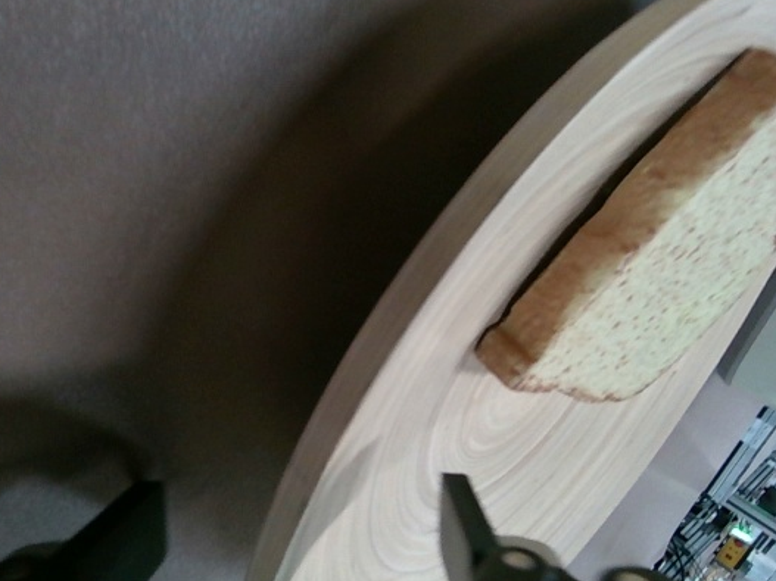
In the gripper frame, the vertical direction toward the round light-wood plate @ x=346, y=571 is down.
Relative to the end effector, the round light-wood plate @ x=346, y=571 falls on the right.
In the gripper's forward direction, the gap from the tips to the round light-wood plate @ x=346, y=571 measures 1.4 centimeters.
